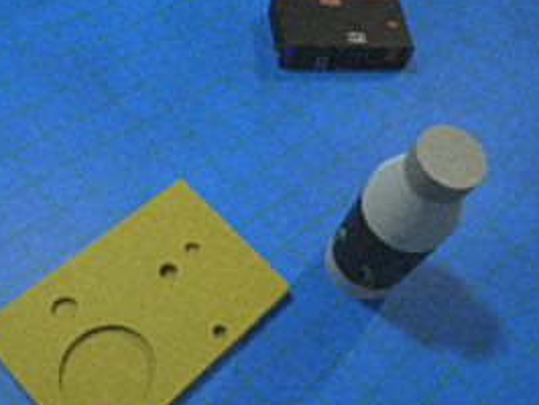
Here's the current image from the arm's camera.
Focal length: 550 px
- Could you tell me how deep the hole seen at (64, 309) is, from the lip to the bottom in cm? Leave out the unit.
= 0.4
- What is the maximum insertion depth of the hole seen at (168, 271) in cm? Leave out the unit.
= 0.6
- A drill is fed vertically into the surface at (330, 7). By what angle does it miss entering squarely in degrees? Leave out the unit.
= 0
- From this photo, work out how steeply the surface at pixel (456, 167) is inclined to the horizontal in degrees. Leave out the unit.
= 0
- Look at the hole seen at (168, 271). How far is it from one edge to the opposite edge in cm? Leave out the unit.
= 0.9
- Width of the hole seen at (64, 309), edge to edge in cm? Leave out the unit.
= 1.2
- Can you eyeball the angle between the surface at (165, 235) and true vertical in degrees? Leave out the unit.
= 90
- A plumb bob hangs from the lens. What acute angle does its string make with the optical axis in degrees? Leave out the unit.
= 31
